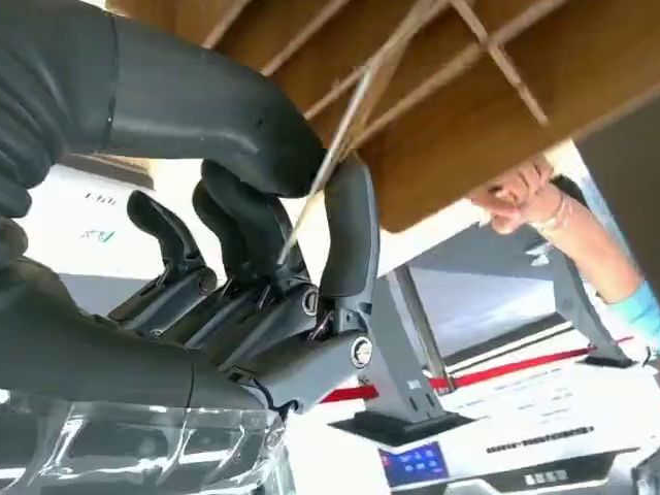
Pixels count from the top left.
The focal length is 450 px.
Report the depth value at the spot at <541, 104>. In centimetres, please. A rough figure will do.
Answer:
21 centimetres.
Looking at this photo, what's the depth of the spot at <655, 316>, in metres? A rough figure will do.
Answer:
0.71 metres.
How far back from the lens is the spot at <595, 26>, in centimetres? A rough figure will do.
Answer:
20 centimetres.
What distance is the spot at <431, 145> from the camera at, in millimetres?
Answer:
248 millimetres.
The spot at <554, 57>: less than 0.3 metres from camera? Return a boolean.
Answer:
True
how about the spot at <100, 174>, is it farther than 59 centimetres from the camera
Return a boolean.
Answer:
False
